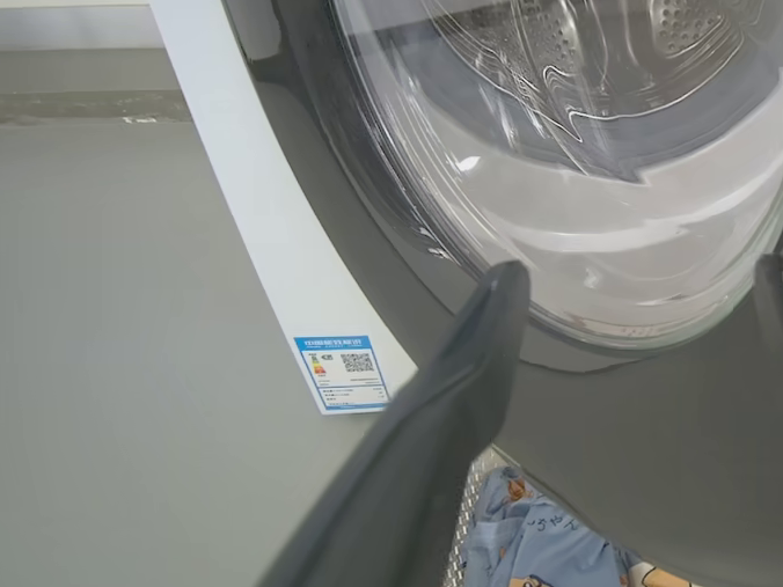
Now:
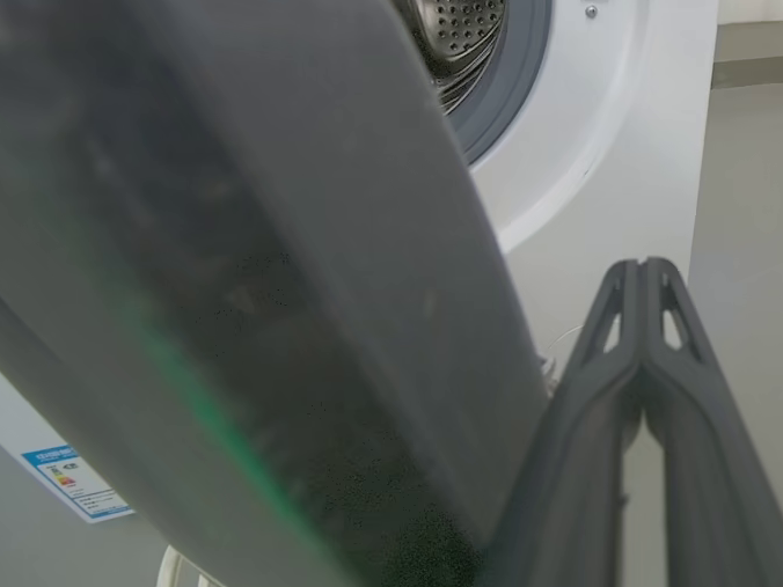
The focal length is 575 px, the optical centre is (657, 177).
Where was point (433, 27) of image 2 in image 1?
[662, 24]
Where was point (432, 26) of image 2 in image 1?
[661, 23]
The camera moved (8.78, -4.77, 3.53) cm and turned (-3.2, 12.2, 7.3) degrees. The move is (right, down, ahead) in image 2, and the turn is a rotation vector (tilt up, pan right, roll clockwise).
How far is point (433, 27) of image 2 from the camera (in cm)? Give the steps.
Match in image 1: (662, 24)
Lens distortion: small
With the camera's turn undone = (662, 24) rotated by (3.2, -12.2, -7.3) degrees = (515, -7)
Disparity in x = 515 - 433 = 82 px
Pixels from centre = 515 - 657 = -142 px
Depth = (focal length × move right - pixels from centre × move ahead) / disparity = (575 × 8.78 - (-142) × 3.53) / 82 = (5048.5 - (-501.26)) / 82 = 5549.76 / 82 = 67.7 cm
